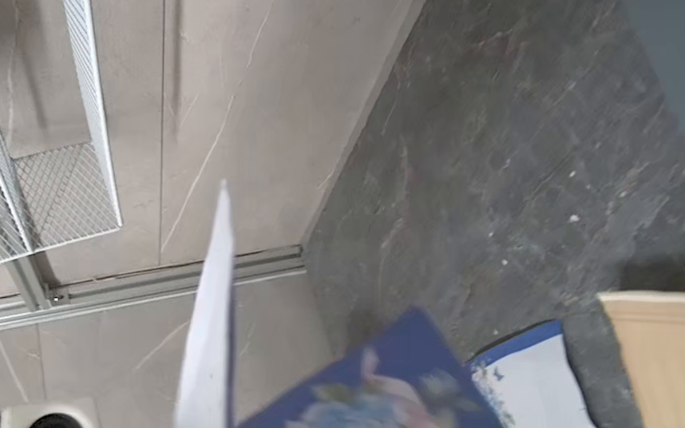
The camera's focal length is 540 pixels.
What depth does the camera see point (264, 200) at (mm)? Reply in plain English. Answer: From where the picture was taken, point (264, 200) is about 743 mm away.
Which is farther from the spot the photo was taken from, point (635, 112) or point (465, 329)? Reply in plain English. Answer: Of point (635, 112) and point (465, 329), the more distant from the viewpoint is point (465, 329).
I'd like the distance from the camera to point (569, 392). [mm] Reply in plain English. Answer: Looking through the camera, point (569, 392) is about 405 mm away.
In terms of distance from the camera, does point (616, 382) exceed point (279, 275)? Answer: no
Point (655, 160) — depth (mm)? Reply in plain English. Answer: The camera depth at point (655, 160) is 346 mm.
